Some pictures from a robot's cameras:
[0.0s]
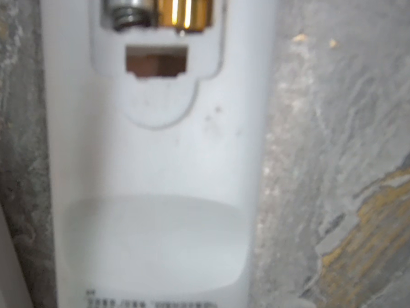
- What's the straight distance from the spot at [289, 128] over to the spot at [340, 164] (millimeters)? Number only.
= 17
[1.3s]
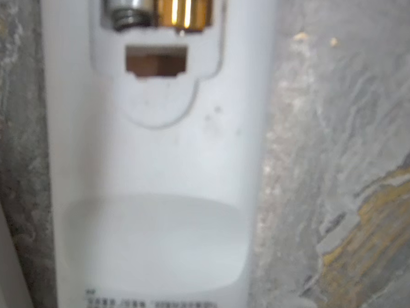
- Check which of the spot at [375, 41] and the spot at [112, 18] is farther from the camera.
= spot at [375, 41]
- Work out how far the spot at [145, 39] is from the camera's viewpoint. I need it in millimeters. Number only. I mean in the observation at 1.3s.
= 62
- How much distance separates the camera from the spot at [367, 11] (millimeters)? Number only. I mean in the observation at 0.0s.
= 87
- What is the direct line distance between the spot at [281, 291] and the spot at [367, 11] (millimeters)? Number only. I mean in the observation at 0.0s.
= 74
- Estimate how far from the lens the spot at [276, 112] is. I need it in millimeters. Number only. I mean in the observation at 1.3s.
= 89
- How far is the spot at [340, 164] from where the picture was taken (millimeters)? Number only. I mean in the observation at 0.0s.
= 94
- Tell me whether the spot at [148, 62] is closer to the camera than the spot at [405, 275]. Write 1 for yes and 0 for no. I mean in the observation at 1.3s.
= 1
